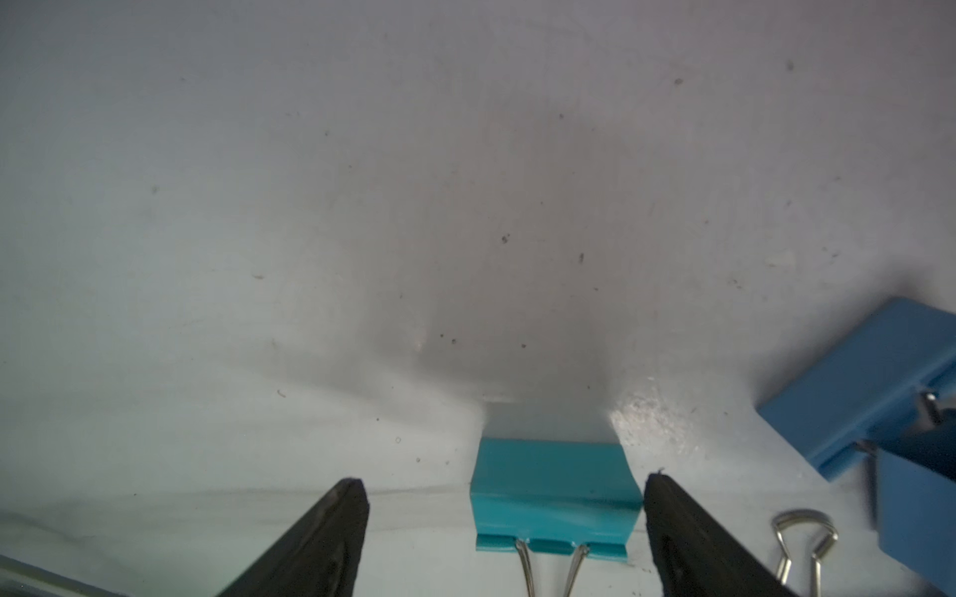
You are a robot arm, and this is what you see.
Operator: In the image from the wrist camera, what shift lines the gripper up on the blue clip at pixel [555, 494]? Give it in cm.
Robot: right: 1.8, then down: 0.6
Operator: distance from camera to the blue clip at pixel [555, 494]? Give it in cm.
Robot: 10.1
